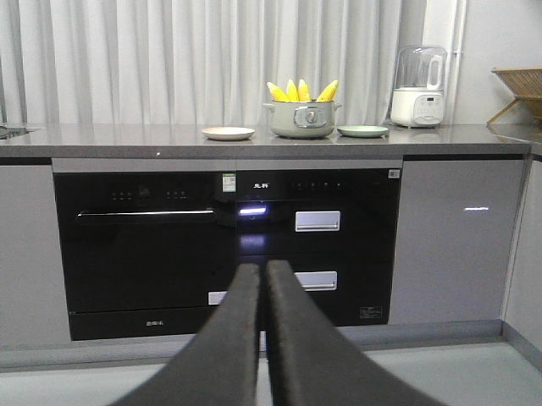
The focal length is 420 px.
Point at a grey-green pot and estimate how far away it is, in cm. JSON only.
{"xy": [302, 118], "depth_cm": 147.2}
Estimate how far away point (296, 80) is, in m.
1.979
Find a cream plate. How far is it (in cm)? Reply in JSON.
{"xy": [227, 132], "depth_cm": 157.6}
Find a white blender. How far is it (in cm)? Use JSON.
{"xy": [419, 87], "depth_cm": 192.7}
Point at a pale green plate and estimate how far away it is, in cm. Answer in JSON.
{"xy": [363, 130], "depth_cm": 164.8}
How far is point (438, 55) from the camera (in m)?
1.870
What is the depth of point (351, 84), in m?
2.029
